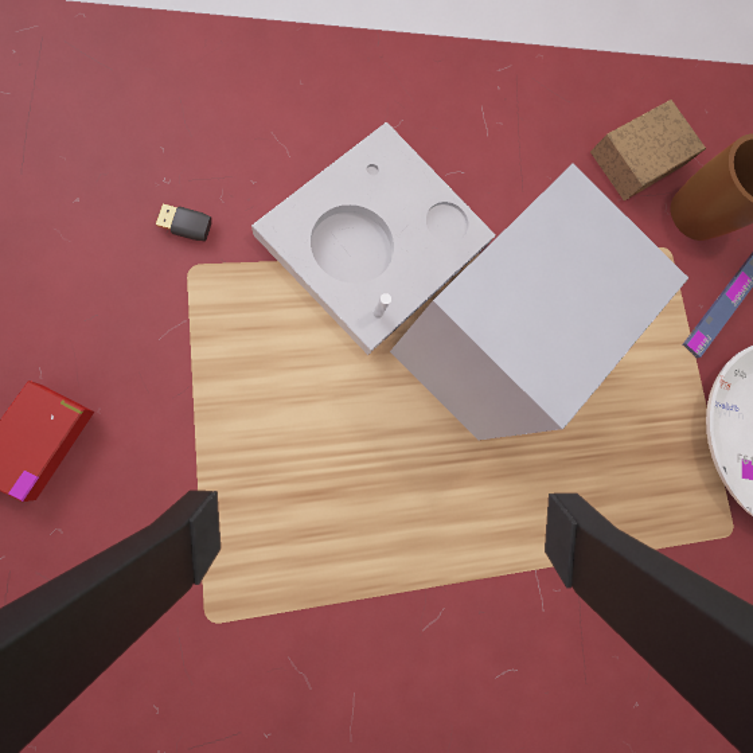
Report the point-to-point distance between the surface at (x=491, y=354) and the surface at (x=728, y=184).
0.233 m.

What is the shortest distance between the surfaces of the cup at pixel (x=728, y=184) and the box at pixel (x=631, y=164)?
0.011 m.

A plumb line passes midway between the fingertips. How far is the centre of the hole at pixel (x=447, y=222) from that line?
0.185 m.

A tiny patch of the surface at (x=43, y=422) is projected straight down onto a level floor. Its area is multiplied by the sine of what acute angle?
90 deg.

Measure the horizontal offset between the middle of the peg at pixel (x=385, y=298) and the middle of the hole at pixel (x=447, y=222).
0.079 m.

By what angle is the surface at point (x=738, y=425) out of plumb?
90 deg.

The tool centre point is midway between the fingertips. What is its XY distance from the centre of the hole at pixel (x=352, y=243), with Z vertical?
0.153 m.

